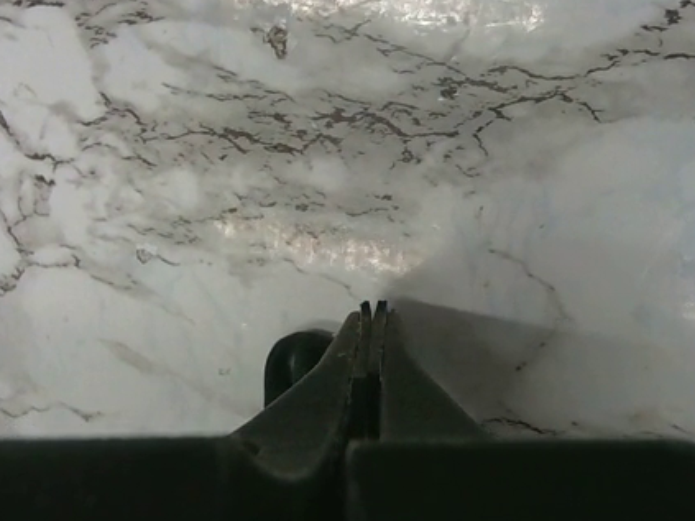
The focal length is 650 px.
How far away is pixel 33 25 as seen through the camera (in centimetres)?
17.5

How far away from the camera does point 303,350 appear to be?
157 millimetres

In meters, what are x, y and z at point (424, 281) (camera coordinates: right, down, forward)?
(0.018, 0.005, 0.148)

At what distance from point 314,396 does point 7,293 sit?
148 mm

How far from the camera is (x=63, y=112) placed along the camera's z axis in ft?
0.585

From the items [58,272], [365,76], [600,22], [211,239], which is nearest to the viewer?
[600,22]

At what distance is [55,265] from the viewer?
0.636 ft

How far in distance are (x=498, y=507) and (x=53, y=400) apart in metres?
0.206

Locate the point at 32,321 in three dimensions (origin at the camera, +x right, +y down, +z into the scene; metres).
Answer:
(-0.095, 0.018, 0.204)

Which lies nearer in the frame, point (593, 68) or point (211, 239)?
point (593, 68)

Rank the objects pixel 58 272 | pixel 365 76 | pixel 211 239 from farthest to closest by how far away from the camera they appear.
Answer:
pixel 58 272, pixel 211 239, pixel 365 76

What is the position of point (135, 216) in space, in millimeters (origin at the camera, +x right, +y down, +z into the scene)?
(-56, -12, 177)

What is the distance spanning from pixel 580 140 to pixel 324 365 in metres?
0.067

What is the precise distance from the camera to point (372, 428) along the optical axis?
0.086 metres

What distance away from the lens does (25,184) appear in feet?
0.626

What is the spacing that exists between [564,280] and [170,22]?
0.111 meters

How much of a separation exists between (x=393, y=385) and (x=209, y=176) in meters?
0.087

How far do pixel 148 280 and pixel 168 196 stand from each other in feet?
0.083

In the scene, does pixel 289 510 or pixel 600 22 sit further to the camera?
pixel 600 22

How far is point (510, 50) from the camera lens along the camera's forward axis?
0.416 ft

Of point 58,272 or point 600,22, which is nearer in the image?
point 600,22

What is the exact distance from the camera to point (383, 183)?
0.145 m

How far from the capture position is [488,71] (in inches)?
5.11
